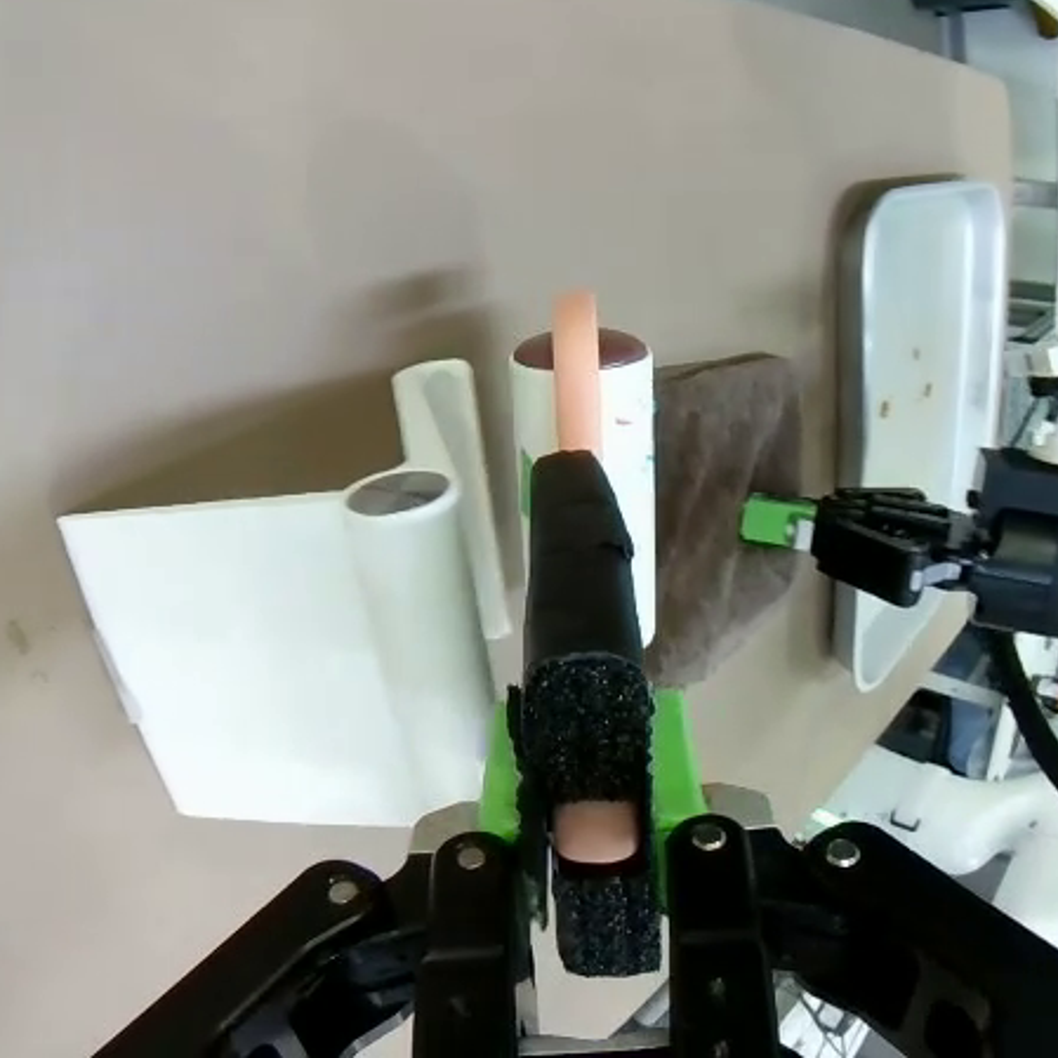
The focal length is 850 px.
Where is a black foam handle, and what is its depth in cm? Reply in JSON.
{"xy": [583, 609], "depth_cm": 13.5}
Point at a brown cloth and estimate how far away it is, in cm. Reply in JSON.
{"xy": [729, 411], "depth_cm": 40.8}
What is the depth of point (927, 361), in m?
0.649
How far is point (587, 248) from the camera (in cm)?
32.4
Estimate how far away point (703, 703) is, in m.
0.482
